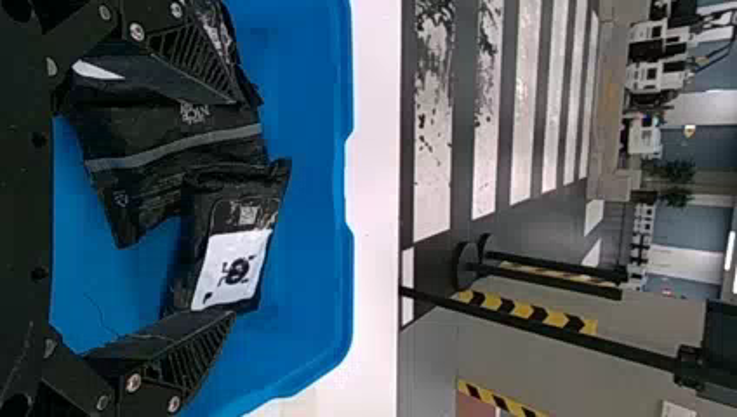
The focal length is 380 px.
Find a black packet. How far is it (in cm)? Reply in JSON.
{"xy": [232, 191], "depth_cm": 25.2}
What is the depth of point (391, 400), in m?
0.544
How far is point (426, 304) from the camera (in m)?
2.152
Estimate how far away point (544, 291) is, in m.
2.435
